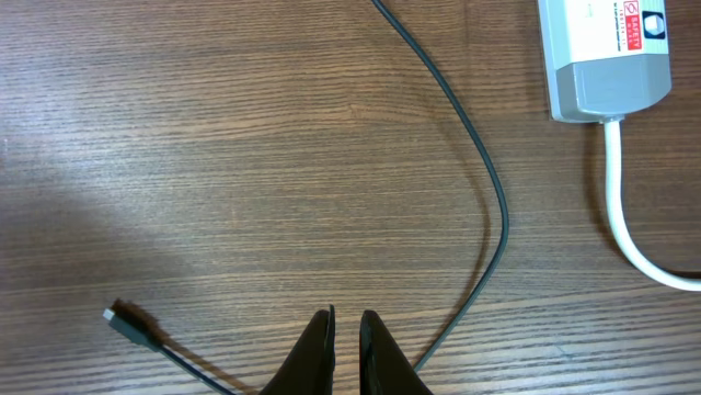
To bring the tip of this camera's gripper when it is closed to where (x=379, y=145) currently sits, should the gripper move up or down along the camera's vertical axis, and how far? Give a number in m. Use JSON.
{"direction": "up", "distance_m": 0.067}

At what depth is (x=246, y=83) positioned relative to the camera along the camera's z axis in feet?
0.713

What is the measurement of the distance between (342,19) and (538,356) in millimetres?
247

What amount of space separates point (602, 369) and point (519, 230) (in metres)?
0.107

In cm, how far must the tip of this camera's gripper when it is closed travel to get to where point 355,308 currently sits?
13.2

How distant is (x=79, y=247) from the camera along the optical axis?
215 millimetres

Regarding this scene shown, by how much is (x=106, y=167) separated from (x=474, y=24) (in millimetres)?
244

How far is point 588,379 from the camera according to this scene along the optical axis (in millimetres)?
229

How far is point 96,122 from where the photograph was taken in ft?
0.703

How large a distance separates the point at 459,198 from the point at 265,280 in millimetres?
131

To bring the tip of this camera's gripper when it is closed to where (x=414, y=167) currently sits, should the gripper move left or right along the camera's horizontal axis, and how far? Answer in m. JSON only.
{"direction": "right", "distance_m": 0.042}

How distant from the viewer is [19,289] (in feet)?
0.703

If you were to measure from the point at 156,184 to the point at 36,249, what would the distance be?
82 millimetres

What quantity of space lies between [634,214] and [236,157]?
0.257 m

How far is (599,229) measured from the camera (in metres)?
0.227

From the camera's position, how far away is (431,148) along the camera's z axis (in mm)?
222

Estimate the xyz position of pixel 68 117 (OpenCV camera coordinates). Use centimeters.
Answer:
(-16.9, -4.8, 21.3)

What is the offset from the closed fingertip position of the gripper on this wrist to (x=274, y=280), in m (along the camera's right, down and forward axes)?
(-0.045, 0.017, 0.125)

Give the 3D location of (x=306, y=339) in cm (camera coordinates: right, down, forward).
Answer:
(-0.9, 3.0, 7.5)

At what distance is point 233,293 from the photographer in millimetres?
219

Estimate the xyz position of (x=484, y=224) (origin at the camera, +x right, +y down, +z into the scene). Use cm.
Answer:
(8.7, 1.7, 22.4)

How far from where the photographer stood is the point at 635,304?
229 mm
